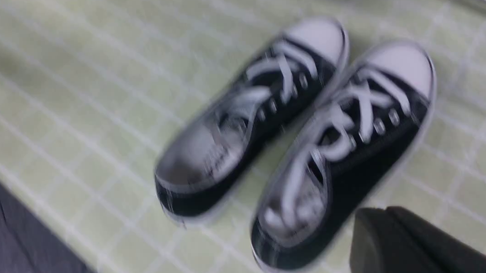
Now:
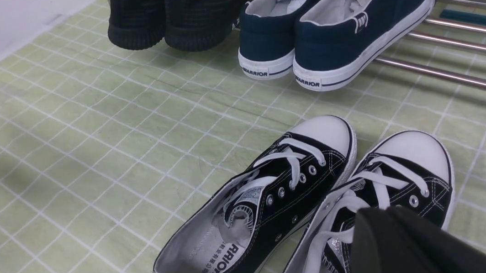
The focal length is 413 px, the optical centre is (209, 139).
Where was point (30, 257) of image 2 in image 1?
[33, 148]
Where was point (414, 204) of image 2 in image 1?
[396, 123]
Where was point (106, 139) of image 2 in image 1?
[95, 26]
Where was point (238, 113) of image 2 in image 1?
[232, 4]
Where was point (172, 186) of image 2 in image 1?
[165, 83]
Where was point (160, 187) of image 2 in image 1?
[153, 83]
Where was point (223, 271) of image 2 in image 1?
[217, 178]
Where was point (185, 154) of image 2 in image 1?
[177, 48]
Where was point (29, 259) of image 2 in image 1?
[31, 150]
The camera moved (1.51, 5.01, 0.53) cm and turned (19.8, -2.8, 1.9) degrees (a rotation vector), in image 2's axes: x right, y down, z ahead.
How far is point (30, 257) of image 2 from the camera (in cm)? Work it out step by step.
Same point in image 1: (33, 148)
Lens distortion: small
With the camera's turn undone = (33, 148) rotated by (-19.8, 2.8, -1.9) degrees = (48, 302)
Shift in y = 302 - 257 = 45 px
Pixels from centre = 302 - 139 = 163 px
Depth = (focal length · move down - pixels from centre · move ahead) / shift = (413 · 5.01 - 163 · 0.53) / 45 = (2069.13 - 86.39) / 45 = 1982.74 / 45 = 44.1 cm
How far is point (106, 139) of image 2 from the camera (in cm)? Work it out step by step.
Same point in image 1: (95, 26)
Lens distortion: small
With the camera's turn undone = (95, 26) rotated by (-19.8, 2.8, -1.9) degrees = (119, 175)
Shift in y = 175 - 139 = 36 px
Pixels from centre = 175 - 139 = 36 px
Depth = (focal length · move down - pixels from centre · move ahead) / shift = (413 · 5.01 - 36 · 0.53) / 36 = (2069.13 - 19.08) / 36 = 2050.05 / 36 = 56.9 cm
